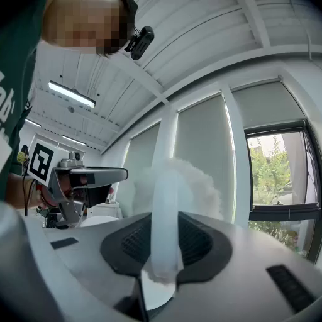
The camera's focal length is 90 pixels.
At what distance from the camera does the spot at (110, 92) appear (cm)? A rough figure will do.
Maybe 163 centimeters.
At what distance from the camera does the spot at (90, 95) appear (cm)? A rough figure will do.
Maybe 169 centimeters.
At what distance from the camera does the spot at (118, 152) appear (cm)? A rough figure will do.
Maybe 287 centimeters.
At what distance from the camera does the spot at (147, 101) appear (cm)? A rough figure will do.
Maybe 178 centimeters.
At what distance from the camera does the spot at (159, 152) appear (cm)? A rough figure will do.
Maybe 131 centimeters.
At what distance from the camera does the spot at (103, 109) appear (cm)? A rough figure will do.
Maybe 210 centimeters.
